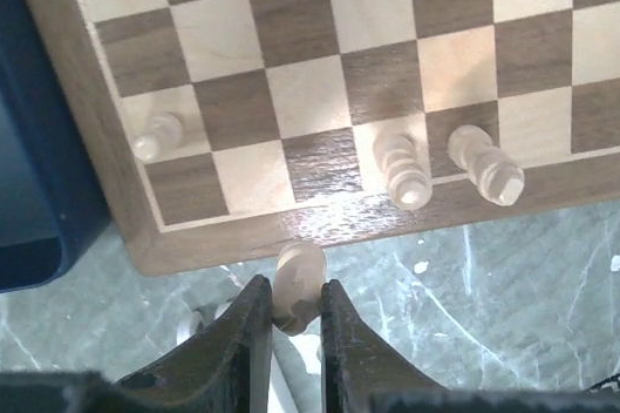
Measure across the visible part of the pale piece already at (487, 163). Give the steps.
True size: about 1.5 cm
Edge pixels: (470, 180), (502, 150)
Size in pixels = sqrt((502 - 470)^2 + (180 - 150)^2) = 44 px
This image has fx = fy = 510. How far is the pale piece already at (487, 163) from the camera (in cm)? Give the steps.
Depth = focal length * true size / size in pixels = 510 * 1.5 / 44 = 17.4 cm
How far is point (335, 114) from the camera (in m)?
0.212
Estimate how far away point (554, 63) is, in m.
0.203
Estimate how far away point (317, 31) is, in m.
0.198
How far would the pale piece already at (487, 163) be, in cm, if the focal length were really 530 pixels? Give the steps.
Depth = focal length * true size / size in pixels = 530 * 1.5 / 44 = 18.1 cm
